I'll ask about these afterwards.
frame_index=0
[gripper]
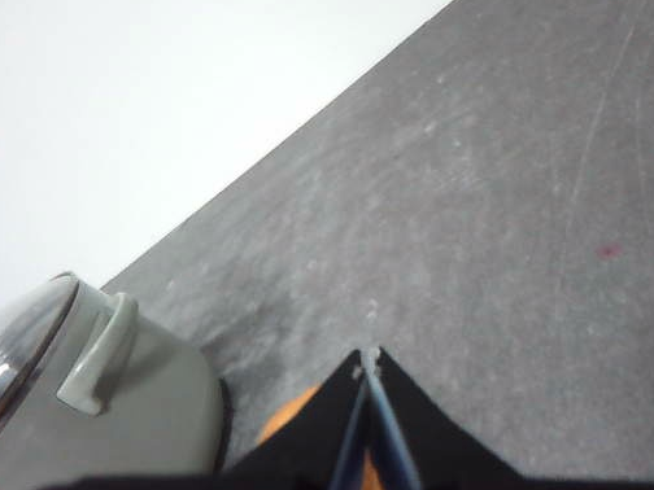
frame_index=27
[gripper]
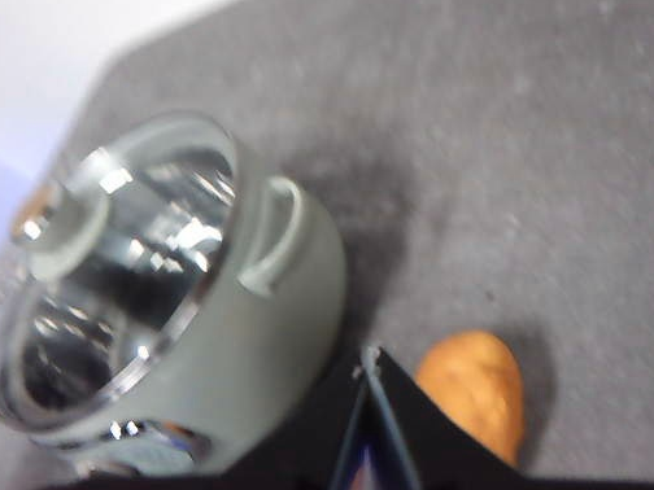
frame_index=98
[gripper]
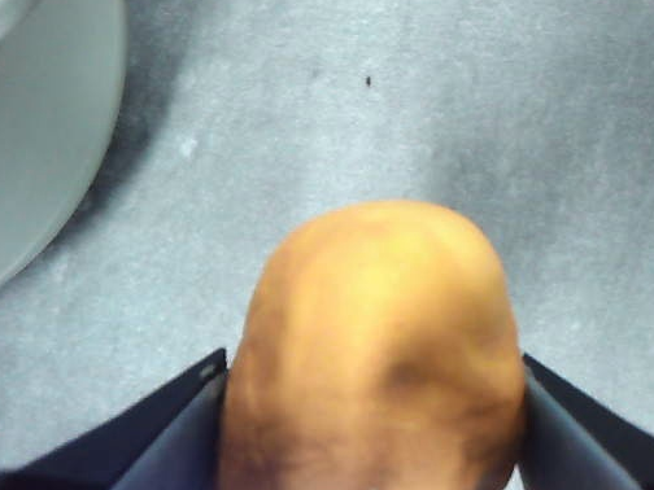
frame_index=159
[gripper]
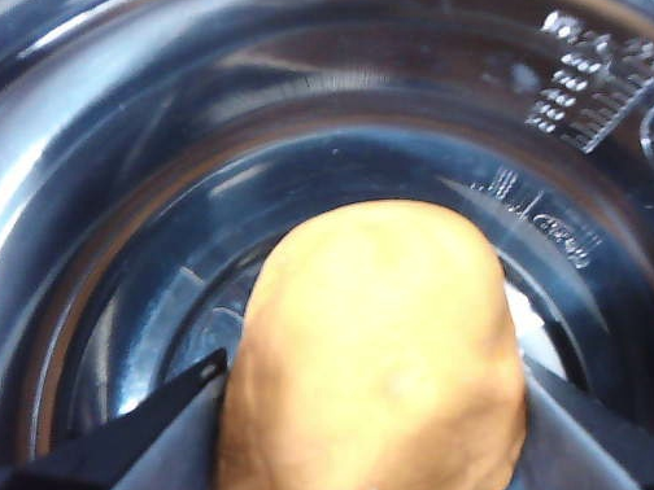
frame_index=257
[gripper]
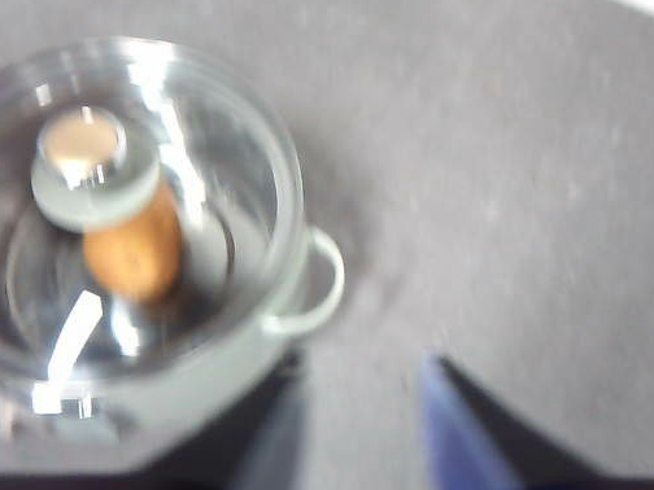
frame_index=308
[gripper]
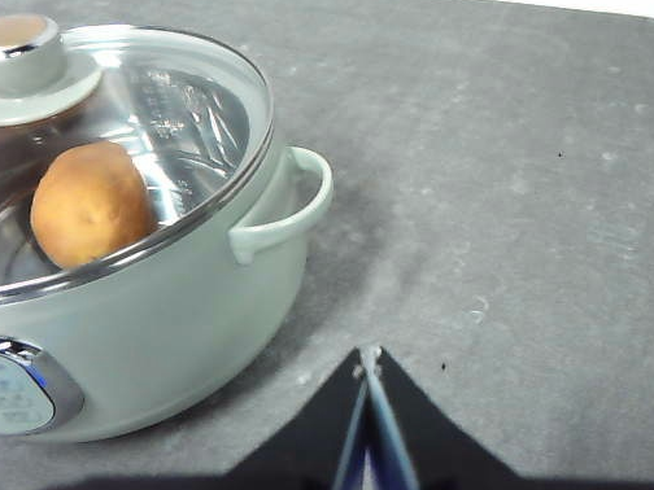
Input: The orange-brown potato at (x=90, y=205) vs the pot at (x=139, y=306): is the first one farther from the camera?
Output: Yes
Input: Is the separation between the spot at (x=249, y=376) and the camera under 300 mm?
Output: No
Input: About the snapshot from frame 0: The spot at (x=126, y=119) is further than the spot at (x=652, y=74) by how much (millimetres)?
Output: 529 mm
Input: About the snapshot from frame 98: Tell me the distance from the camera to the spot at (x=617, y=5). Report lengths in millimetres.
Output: 243 mm
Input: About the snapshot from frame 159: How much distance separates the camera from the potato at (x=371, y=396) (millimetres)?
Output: 101 mm
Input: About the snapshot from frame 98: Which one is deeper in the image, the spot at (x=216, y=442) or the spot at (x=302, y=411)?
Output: The spot at (x=216, y=442)
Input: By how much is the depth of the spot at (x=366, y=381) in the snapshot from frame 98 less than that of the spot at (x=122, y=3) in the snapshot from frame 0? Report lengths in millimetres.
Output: 671 mm
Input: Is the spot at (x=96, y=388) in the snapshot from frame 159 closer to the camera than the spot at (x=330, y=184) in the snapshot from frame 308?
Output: Yes
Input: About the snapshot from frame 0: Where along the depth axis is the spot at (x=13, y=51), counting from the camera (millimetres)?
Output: 813 mm
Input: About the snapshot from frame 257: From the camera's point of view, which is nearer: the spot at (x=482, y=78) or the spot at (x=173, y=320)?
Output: The spot at (x=173, y=320)
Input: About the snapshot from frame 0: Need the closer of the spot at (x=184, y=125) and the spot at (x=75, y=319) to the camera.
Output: The spot at (x=75, y=319)
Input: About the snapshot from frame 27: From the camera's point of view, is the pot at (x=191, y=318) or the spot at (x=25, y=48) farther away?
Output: The spot at (x=25, y=48)
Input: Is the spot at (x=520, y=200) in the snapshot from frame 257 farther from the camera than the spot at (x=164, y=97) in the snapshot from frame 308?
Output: Yes
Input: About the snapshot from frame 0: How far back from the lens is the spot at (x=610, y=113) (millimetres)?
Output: 333 mm
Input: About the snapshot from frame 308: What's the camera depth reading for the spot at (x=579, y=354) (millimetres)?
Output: 350 mm
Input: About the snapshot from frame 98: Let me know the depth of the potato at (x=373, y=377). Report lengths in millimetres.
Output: 87 mm
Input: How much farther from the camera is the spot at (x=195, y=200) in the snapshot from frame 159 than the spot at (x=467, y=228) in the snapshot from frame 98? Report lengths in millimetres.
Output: 48 mm
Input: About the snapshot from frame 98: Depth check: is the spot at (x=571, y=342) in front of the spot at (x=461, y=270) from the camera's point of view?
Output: No
